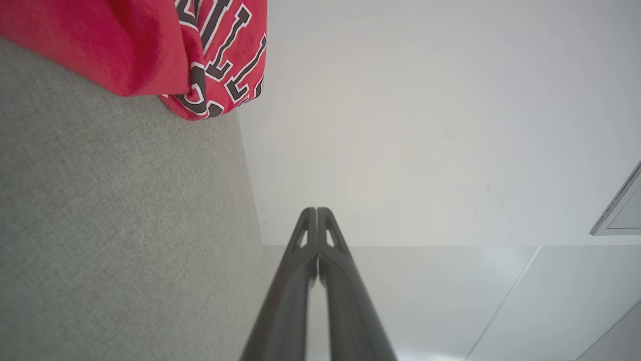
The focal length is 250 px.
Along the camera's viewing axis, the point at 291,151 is 0.65 m out.
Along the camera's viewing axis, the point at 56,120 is 0.12 m out.
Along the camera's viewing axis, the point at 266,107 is 0.59 m out.
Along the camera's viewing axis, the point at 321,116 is 0.58 m out.
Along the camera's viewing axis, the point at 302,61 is 0.53 m out.
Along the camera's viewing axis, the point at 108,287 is 0.15 m out.
